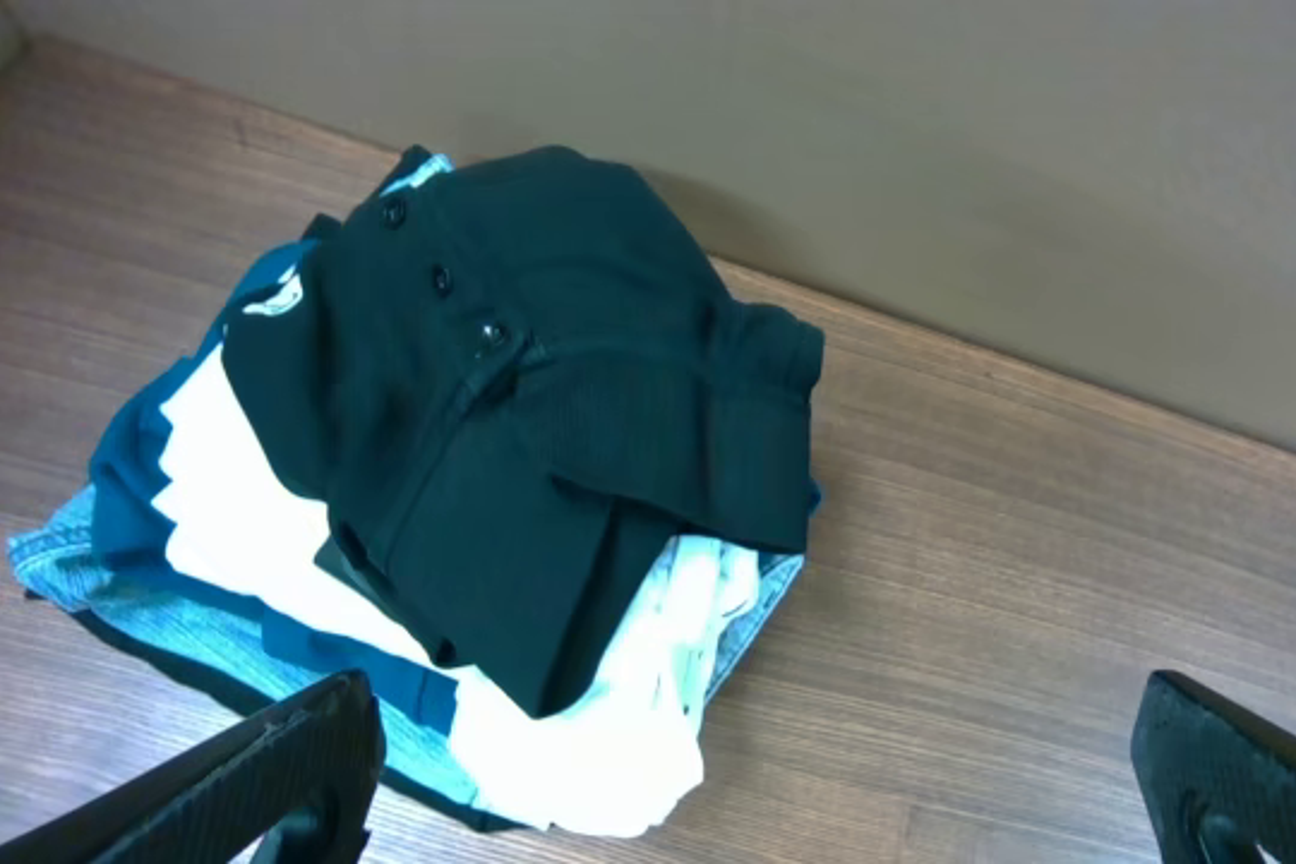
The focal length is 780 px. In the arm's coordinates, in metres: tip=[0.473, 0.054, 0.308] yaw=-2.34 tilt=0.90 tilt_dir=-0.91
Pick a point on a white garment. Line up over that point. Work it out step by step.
White garment: pixel (589, 769)
Going straight down, the gripper lands at: (659, 761)
Error right in the picture: about -0.025 m
Error up in the picture: about -0.003 m
Picture right, in the arm's axes = (cos(yaw), sin(yaw)) = (cos(-2.34), sin(-2.34)) = (-0.696, -0.718)
Picture up, in the arm's axes = (-sin(yaw), cos(yaw)) = (0.718, -0.696)
Move = error right * picture right + error up * picture up = -0.025 * (-0.696, -0.718) + (-0.003) * (0.718, -0.696) = (0.015, 0.020) m
Target = tip + move = (0.473, 0.054) + (0.015, 0.020) = (0.488, 0.074) m
Distance to move = sqrt(0.015^2 + 0.020^2) = 0.025 m
Already lined up (within 0.02 m)? 0.025 >= 0.02, so no
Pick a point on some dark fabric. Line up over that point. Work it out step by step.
Dark fabric: pixel (526, 397)
Going straight down, the gripper lands at: (659, 761)
Error right in the picture: about -0.056 m
Error up in the picture: about 0.111 m
Picture right, in the arm's axes = (cos(yaw), sin(yaw)) = (cos(-2.34), sin(-2.34)) = (-0.696, -0.718)
Picture up, in the arm's axes = (-sin(yaw), cos(yaw)) = (0.718, -0.696)
Move = error right * picture right + error up * picture up = -0.056 * (-0.696, -0.718) + 0.111 * (0.718, -0.696) = (0.119, -0.037) m
Target = tip + move = (0.473, 0.054) + (0.119, -0.037) = (0.592, 0.017) m
Distance to move = sqrt(0.119^2 + (-0.037)^2) = 0.125 m
Already lined up (within 0.02 m)? 0.125 >= 0.02, so no
